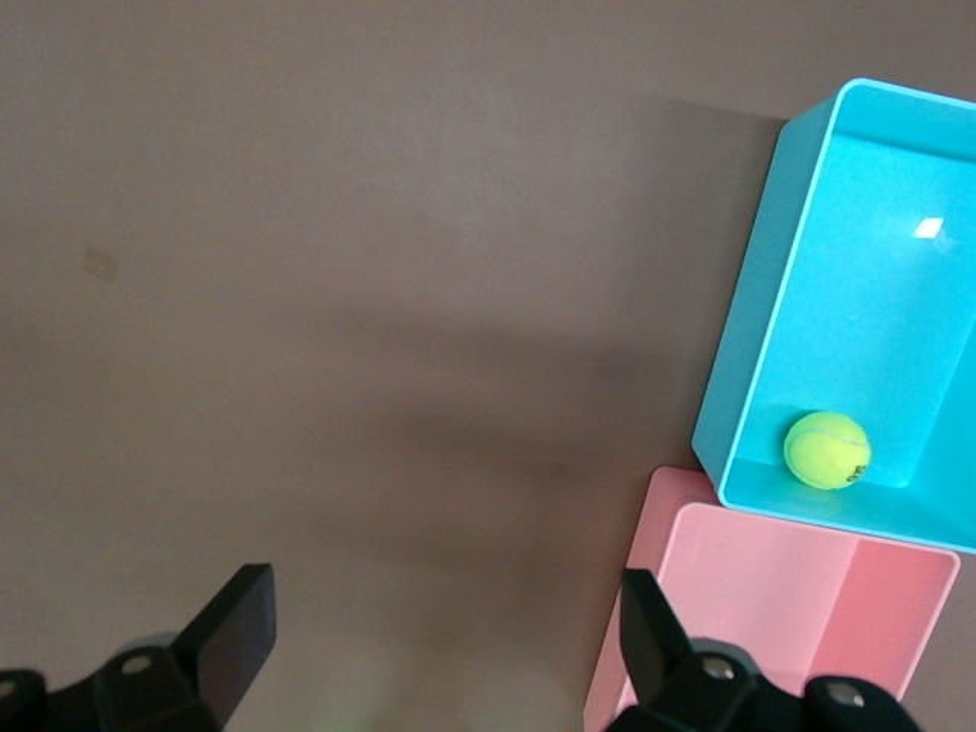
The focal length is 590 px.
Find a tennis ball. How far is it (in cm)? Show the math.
Location: (825, 449)
Endpoints: (827, 412), (827, 488)
Size in the image = 488 - 412 = 76 px
Physical size ≈ 6.7 cm
Depth = focal length × physical size / size in the image = 590 × 6.7 / 76 = 52.0 cm
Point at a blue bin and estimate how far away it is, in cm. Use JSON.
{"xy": [851, 316], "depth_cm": 53.0}
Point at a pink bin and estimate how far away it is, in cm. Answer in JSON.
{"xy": [815, 601], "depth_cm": 59.3}
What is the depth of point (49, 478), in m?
0.565
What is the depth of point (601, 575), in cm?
59.0
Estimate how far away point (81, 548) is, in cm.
58.2
